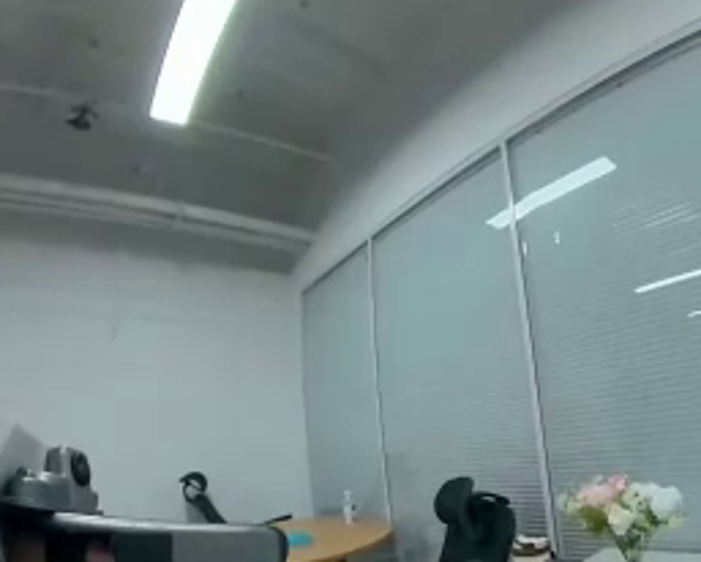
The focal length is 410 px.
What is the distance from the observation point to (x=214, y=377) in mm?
3210

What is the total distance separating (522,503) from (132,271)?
128.43 inches

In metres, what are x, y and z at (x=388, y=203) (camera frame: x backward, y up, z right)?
(-2.545, 0.469, 0.215)

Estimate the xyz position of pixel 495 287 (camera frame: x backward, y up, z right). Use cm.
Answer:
(-165.5, -1.8, 58.9)

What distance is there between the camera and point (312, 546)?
1.720 meters

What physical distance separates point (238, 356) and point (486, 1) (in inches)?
115.51

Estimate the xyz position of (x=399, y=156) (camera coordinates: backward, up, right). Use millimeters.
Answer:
(-2554, 759, 270)

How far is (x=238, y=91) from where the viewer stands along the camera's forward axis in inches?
133.35

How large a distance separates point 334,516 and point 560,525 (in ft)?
6.019

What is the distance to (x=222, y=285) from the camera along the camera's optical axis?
355.8 centimetres

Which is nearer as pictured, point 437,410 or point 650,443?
point 650,443

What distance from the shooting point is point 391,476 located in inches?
82.58

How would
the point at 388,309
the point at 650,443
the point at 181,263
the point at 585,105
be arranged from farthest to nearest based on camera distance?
the point at 181,263 > the point at 388,309 > the point at 585,105 > the point at 650,443

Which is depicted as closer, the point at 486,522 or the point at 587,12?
the point at 486,522

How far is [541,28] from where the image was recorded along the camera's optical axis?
5.653ft

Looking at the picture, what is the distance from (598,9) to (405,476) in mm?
2395

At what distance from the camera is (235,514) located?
2802 millimetres

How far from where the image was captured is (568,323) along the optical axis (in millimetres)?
1299

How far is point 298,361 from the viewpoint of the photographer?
3414 mm

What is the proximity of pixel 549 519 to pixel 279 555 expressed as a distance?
144.0cm

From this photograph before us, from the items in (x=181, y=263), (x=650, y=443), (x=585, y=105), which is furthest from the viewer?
(x=181, y=263)

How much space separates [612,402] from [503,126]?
132.5cm

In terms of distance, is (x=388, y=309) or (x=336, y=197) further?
(x=336, y=197)
